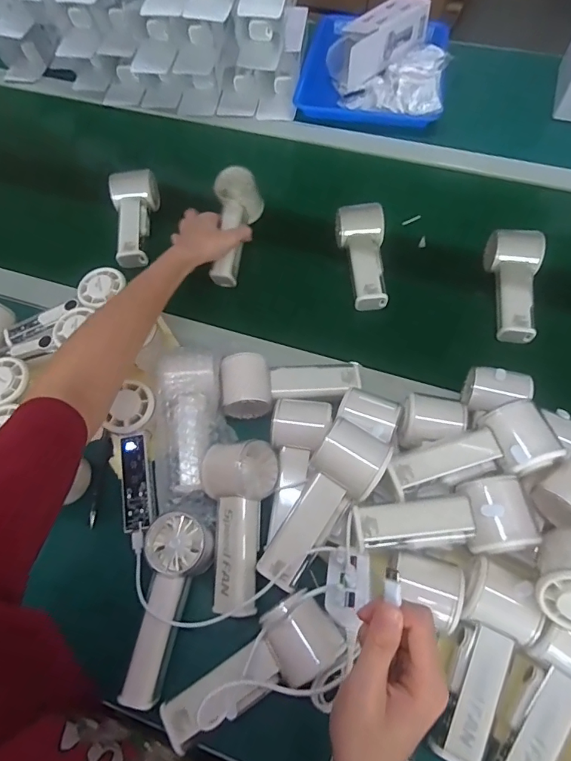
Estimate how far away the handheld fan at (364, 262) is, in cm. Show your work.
Opposite edges: (359, 204), (363, 311)
True size ≈ 13.9 cm
Apparent size = √((363 - 359)² + (311 - 204)²) = 107 px
Focal length ≈ 450 px
Depth = focal length · true size / apparent size = 450 · 13.9 / 107 = 58.5 cm
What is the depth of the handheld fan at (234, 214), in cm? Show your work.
Opposite edges: (239, 165), (234, 287)
True size ≈ 16.3 cm
Apparent size = √((239 - 234)² + (287 - 165)²) = 122 px
Depth = focal length · true size / apparent size = 450 · 16.3 / 122 = 60.1 cm
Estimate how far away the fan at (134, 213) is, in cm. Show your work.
Opposite edges: (132, 170), (142, 267)
True size ≈ 14.0 cm
Apparent size = √((142 - 132)² + (267 - 170)²) = 98 px
Depth = focal length · true size / apparent size = 450 · 14.0 / 98 = 64.3 cm
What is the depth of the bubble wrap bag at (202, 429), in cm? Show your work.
Opposite edges: (205, 352), (205, 526)
True size ≈ 17.9 cm
Apparent size = 526 - 352 = 174 px
Depth = focal length · true size / apparent size = 450 · 17.9 / 174 = 46.3 cm
